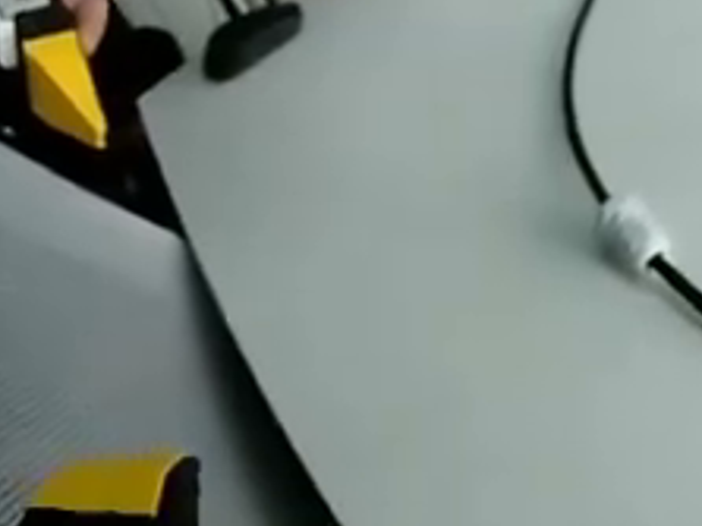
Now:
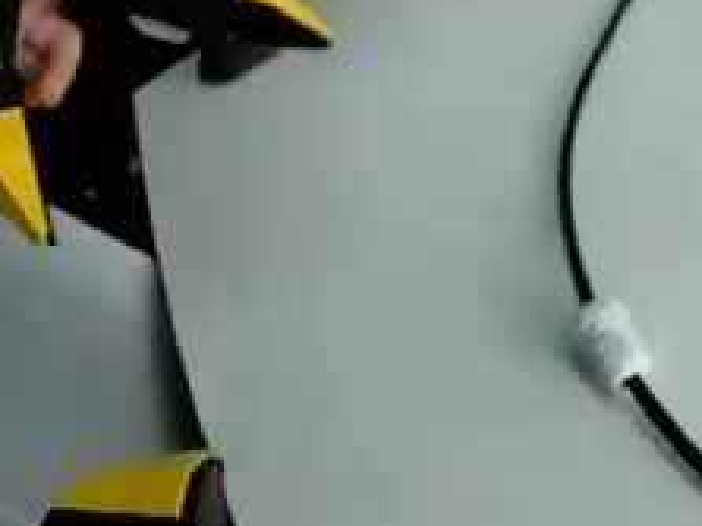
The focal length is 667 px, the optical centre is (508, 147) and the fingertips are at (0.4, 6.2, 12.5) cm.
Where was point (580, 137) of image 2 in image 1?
[579, 72]
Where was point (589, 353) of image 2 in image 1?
[614, 243]
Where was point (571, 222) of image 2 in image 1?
[580, 138]
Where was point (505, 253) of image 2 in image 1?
[523, 173]
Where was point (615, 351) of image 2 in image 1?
[637, 236]
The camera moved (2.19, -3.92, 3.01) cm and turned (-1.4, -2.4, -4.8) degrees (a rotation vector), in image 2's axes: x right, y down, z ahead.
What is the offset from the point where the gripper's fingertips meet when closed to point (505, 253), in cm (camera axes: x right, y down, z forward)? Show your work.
Match in image 1: (523, 173)
Lens distortion: small
Without the rotation = (523, 173) rotated by (1.4, 2.4, 4.8) degrees = (549, 159)
Shift in y = 159 - 253 = -94 px
Pixels from centre = 159 - 147 = 12 px
Depth = (focal length * move down - pixels from centre * move ahead) / shift = (667 * (-3.92) - 12 * 3.01) / (-94) = (-2614.64 - 36.12) / (-94) = -2650.76 / (-94) = 28.2 cm
Right of the camera = (x - centre x) * depth / focal length = (505 - 508) * 28.2 / 667 = -0.1 cm
Down from the camera = (y - centre y) * depth / focal length = (253 - 147) * 28.2 / 667 = 4.5 cm
From the fingertips = (right, down, depth) - fingertips = (-0.1, 4.5, 28.2) - (0.4, 6.2, 12.5) = (-0.5, -1.7, 15.7) cm
If I closed now, would that point be between the fingertips? no
